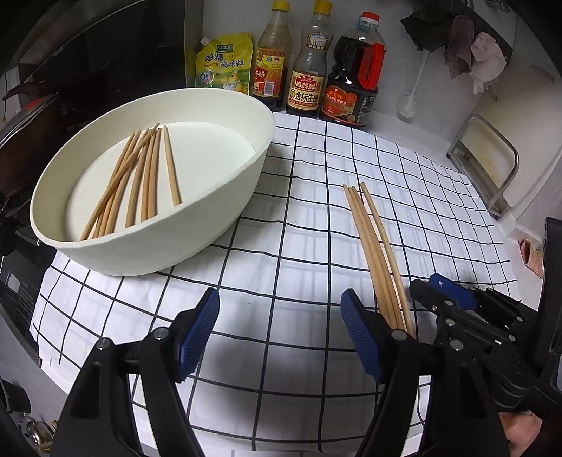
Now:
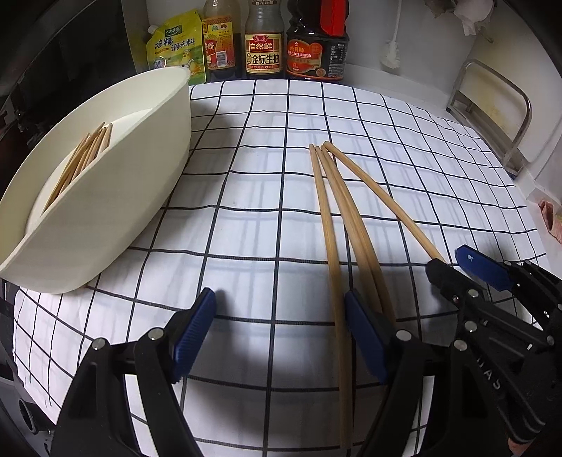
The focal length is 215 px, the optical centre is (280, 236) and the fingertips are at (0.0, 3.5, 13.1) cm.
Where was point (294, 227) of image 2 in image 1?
[339, 244]
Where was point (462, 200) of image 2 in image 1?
[449, 236]
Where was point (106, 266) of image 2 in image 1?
[187, 257]
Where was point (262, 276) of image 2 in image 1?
[320, 275]
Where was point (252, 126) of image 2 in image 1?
[300, 160]
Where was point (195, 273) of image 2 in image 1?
[272, 269]
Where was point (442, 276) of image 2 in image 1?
[423, 292]
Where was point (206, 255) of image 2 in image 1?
[279, 257]
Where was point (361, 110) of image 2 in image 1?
[380, 157]
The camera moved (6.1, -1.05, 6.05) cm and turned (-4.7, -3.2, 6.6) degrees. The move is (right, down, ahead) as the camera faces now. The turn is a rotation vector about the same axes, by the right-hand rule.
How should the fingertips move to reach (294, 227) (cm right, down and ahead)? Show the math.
Same point in image 1: (339, 244)
Lens distortion: small
With the camera's turn undone = (339, 244) rotated by (4.7, 3.2, -6.6) degrees = (352, 219)
Disparity in x = 352 - 294 = 58 px
Pixels from centre = 352 - 280 = 72 px
Depth = (focal length * move right - pixels from centre * move ahead) / disparity = (215 * 6.1 - 72 * 6.05) / 58 = (1311.5 - 435.6) / 58 = 875.9 / 58 = 15.1 cm
Right of the camera = (x - centre x) * depth / focal length = (294 - 280) * 15.1 / 215 = 1.0 cm
Down from the camera = (y - centre y) * depth / focal length = (227 - 236) * 15.1 / 215 = -0.6 cm
Offset = (right, down, depth) - fingertips = (1.0, -0.6, 15.1) - (0.0, 3.5, 13.1) = (1.0, -4.1, 2.0) cm
Between the fingers? no
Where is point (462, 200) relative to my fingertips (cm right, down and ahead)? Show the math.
Same point in image 1: (449, 236)
Lens distortion: too large to triangulate
Depth ~ 17.2 cm
Right of the camera ~ 20.2 cm
Down from the camera ~ -3.9 cm
Offset = (right, down, depth) - fingertips = (20.2, -3.9, 17.2) - (0.0, 3.5, 13.1) = (20.2, -7.4, 4.1) cm
Between the fingers? no
